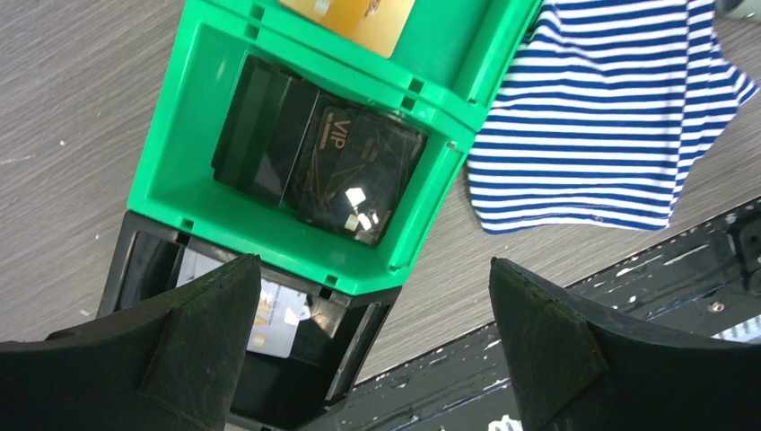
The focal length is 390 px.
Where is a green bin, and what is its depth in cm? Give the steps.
Location: (193, 192)
Opposite edges: (162, 91), (442, 199)
Span in the image = √((442 − 162)² + (199 − 91)²) = 300 px
Physical span ≈ 17.9 cm
Depth = focal length × physical span / span in the image = 390 × 17.9 / 300 = 23.3 cm
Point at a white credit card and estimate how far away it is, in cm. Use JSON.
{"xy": [270, 310], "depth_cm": 31.0}
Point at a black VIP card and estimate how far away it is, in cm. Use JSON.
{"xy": [354, 165], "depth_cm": 27.7}
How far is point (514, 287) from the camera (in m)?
0.121
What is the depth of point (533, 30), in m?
0.259
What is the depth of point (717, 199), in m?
0.315
